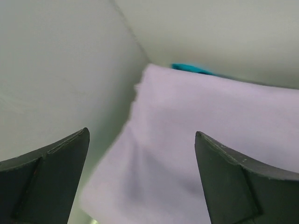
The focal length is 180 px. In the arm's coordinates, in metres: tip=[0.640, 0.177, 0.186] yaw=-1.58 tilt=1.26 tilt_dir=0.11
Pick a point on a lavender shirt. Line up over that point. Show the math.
Lavender shirt: at (200, 109)
Spot straight below the gripper: (169, 151)
Gap right in the picture ~ 0.043 m
Gap up in the picture ~ 0.047 m
Picture right, in the arm's axes = (cos(yaw), sin(yaw)) = (cos(-1.58), sin(-1.58)) = (-0.009, -1.000)
Picture up, in the arm's axes = (-sin(yaw), cos(yaw)) = (1.000, -0.009)
Move = gap right * picture right + gap up * picture up = 0.043 * (-0.009, -1.000) + 0.047 * (1.000, -0.009) = (0.047, -0.043) m
Goal = tip + move = (0.640, 0.177) + (0.047, -0.043) = (0.687, 0.134) m
Distance to move = sqrt(0.047**2 + (-0.043)**2) = 0.064 m
Lined up already (within 0.02 m)? 0.064 >= 0.02, so no
